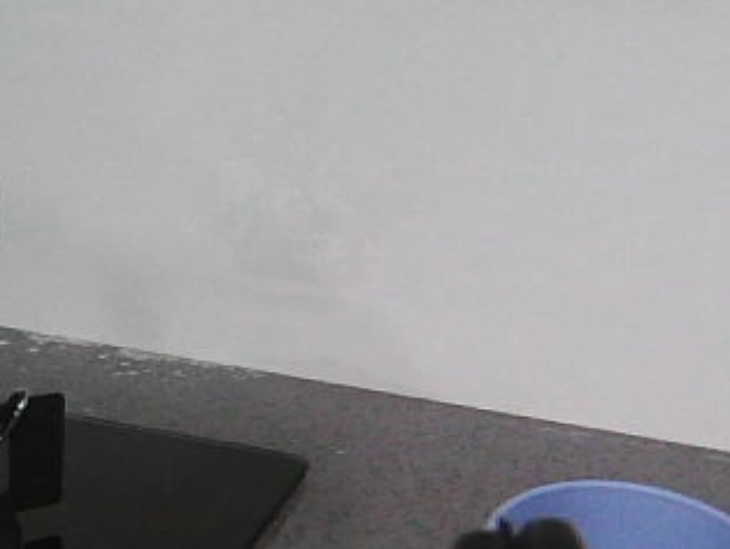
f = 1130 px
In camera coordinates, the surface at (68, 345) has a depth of 0.670 m.
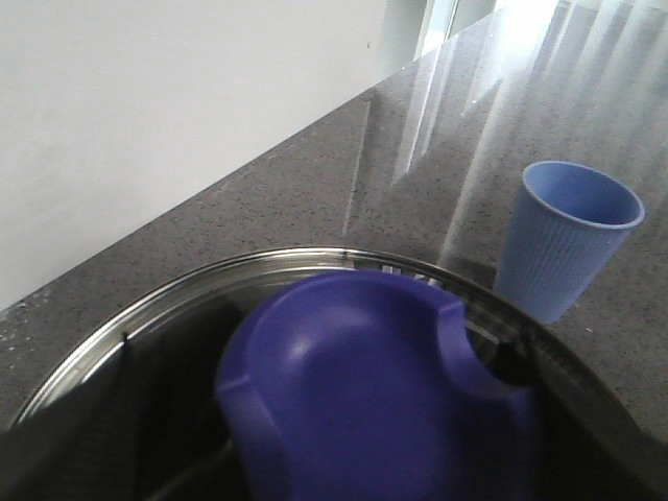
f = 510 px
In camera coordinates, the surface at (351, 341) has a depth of 0.114 m.
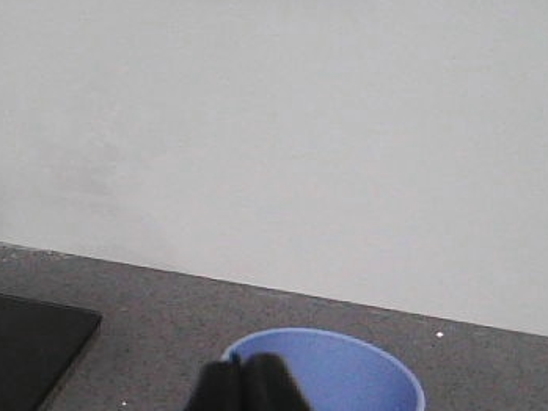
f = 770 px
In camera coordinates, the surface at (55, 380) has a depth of 0.459 m.
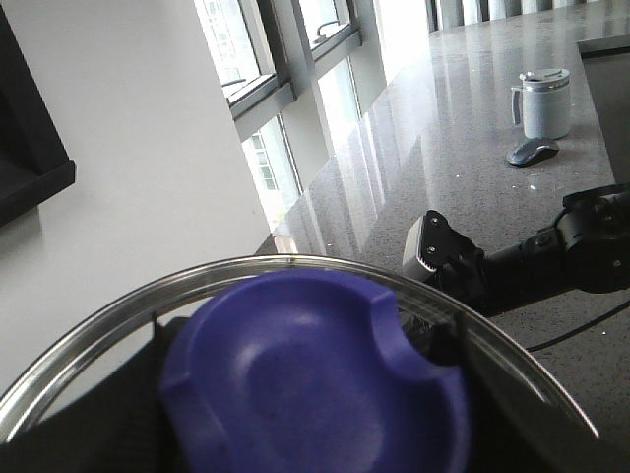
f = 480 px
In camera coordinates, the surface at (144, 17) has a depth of 0.652 m.
